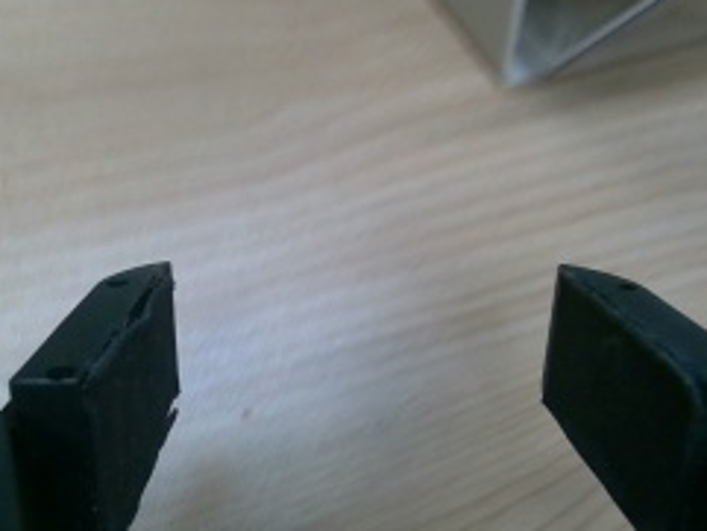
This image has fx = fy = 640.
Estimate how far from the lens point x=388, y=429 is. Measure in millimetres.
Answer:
Approximately 130 millimetres
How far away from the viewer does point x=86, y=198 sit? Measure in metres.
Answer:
Approximately 0.150 metres
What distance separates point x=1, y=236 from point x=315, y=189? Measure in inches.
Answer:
Approximately 3.0 inches
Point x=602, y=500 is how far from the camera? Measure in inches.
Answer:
Approximately 5.0 inches
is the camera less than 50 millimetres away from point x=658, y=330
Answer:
No
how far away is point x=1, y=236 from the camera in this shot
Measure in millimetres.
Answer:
Approximately 141 millimetres
